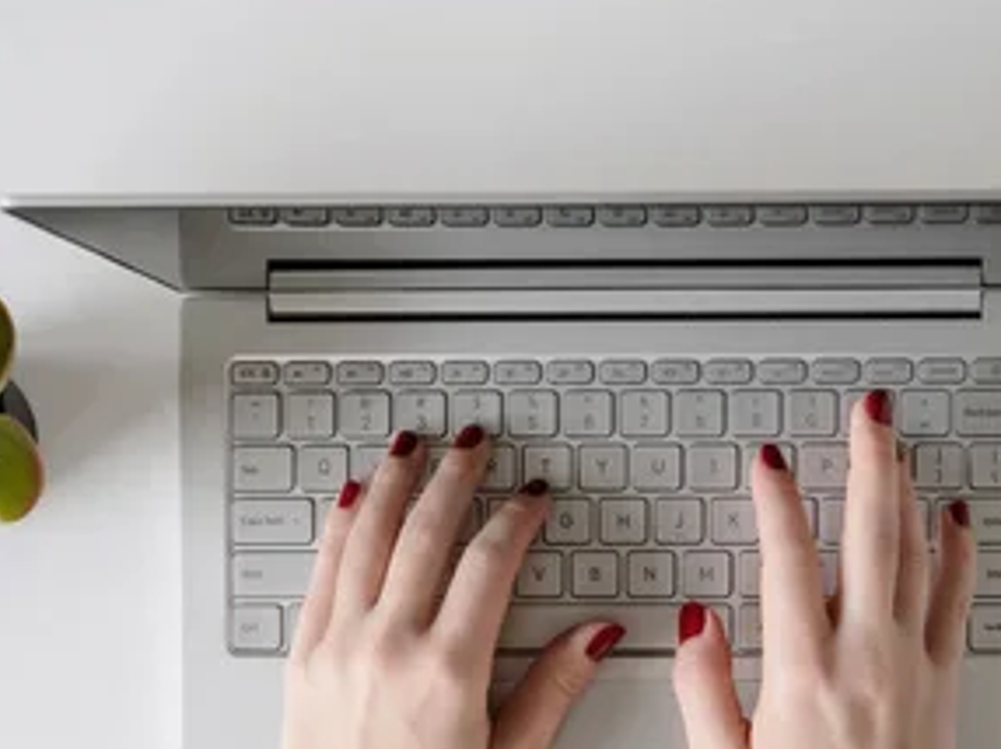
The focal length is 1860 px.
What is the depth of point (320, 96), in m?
0.643
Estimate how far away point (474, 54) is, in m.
0.642
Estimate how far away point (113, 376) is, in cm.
64.5
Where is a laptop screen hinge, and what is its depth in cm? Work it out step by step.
Location: (628, 292)
Edge pixels: (271, 292), (978, 292)
Span in the image = 978 − 271 = 707 px
Actual span ≈ 23.5 cm
Distance = focal length × actual span / span in the image = 1860 × 23.5 / 707 = 61.8 cm
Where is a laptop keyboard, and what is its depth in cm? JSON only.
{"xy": [621, 477], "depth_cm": 62.6}
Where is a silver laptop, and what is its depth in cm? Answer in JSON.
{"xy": [628, 467], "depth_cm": 62.6}
